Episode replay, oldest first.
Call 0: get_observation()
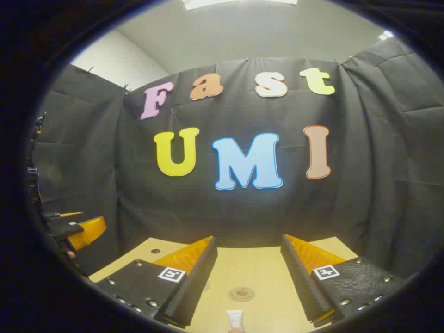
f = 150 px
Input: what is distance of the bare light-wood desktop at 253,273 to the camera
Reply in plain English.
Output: The distance between the lens and the bare light-wood desktop at 253,273 is 18.1 inches.
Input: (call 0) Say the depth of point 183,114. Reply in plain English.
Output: Point 183,114 has a depth from the camera of 36.0 inches.
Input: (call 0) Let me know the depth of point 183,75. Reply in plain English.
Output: The range from the camera to point 183,75 is 38.2 inches.
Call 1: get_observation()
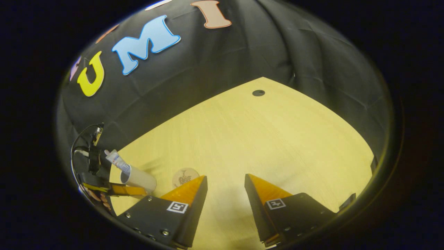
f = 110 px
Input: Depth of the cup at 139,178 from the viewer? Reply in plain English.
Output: Along the camera's viewing axis, the cup at 139,178 is 8.6 inches out.
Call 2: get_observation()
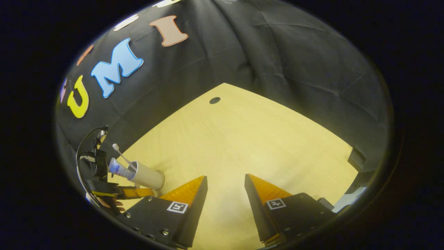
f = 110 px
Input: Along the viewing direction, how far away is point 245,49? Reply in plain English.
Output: The photo places point 245,49 at a depth of 19.5 inches.
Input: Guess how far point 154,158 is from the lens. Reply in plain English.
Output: Point 154,158 has a depth from the camera of 15.1 inches.
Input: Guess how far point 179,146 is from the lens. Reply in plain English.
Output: Point 179,146 is at a depth of 15.2 inches.
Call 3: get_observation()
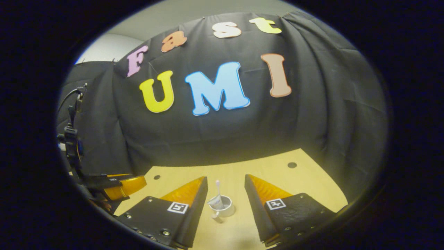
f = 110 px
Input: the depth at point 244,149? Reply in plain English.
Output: The z-distance from the camera to point 244,149 is 28.5 inches.
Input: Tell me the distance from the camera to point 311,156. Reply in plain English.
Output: Point 311,156 lies at roughly 26.4 inches from the camera.
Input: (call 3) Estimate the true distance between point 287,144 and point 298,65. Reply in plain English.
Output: The real-world distance between point 287,144 and point 298,65 is approximately 25.2 inches.
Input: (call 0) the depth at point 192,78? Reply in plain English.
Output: Seen from the camera, point 192,78 lies at a depth of 37.1 inches.
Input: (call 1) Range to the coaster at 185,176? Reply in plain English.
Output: The coaster at 185,176 has a depth from the camera of 10.8 inches.
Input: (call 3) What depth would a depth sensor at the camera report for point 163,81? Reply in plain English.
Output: The estimated depth of point 163,81 from the camera is 25.8 inches.
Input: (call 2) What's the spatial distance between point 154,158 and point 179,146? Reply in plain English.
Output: Point 154,158 and point 179,146 are 5.5 inches apart.
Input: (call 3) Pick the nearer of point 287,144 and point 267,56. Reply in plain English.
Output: Looking at point 287,144 and point 267,56, what sits nearer the lens is point 267,56.
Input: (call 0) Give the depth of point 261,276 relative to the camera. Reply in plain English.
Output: Along the camera's viewing axis, point 261,276 is 17.0 inches out.
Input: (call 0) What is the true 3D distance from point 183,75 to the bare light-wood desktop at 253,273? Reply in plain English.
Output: As the crow flies, point 183,75 to the bare light-wood desktop at 253,273 is 58.8 inches.
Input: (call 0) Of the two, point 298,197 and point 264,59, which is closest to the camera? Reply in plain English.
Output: Between point 264,59 and point 298,197, the nearer to the camera turns out to be point 298,197.
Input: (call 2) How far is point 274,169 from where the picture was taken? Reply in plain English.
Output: The z-distance from the camera to point 274,169 is 8.4 inches.
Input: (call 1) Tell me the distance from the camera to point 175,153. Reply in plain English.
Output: The distance from the camera to point 175,153 is 14.1 inches.
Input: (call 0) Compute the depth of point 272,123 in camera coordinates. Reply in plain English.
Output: Point 272,123 appears at a camera distance of 30.1 inches.
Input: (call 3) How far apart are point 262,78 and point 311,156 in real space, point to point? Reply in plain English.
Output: Going straight from point 262,78 to point 311,156 covers 30.5 inches.
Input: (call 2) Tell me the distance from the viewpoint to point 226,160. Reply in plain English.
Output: Point 226,160 lies at roughly 10.9 inches from the camera.
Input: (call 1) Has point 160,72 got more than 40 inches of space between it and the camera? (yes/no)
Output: No.
